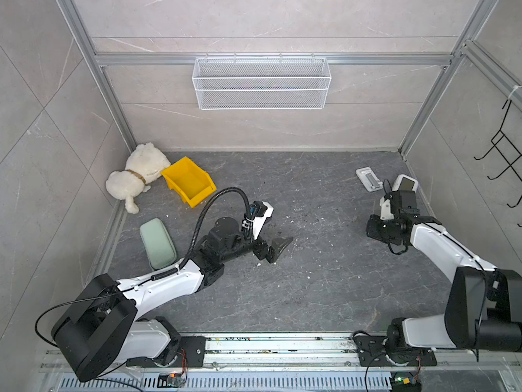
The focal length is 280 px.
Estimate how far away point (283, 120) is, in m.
1.161
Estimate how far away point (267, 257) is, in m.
0.728
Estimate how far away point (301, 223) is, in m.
1.007
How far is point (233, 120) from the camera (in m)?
1.150
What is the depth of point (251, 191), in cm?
109.4
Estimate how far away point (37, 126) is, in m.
0.717
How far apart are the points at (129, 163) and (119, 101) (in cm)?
24.1
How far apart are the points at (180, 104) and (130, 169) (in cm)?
31.2
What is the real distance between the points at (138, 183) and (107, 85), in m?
0.362
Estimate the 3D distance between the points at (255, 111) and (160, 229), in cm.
57.2
